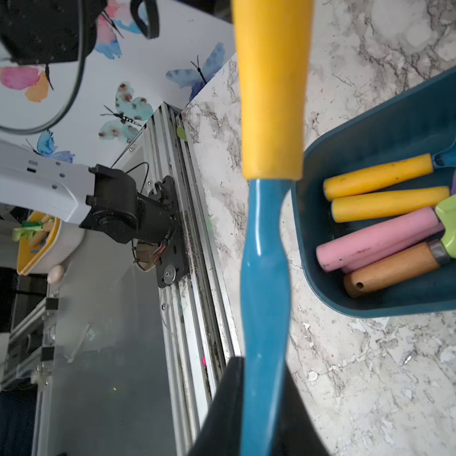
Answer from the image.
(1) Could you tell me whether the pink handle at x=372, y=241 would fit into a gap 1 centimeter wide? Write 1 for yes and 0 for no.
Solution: 0
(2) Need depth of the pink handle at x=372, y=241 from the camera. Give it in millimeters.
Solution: 225 millimeters, roughly.
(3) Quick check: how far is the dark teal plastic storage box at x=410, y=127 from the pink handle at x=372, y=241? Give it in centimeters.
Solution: approx 11.4 centimeters
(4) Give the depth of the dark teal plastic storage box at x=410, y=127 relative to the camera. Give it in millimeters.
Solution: Roughly 246 millimeters.
